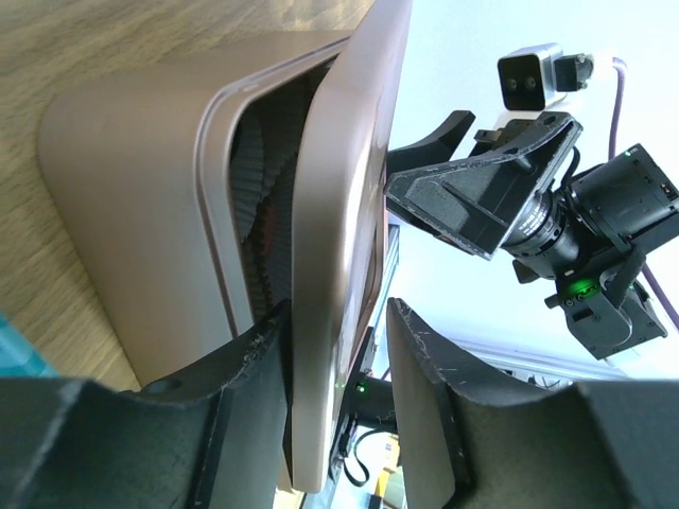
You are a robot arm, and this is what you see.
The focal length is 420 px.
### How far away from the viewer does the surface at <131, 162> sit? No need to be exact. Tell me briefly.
Somewhere near 10 centimeters.

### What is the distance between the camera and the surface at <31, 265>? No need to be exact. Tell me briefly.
It's roughly 12 centimeters from the lens.

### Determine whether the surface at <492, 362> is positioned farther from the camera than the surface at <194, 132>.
Yes.

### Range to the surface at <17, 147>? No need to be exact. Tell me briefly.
It's roughly 11 centimeters from the lens.

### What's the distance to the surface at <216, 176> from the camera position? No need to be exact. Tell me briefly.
Estimated at 10 centimeters.

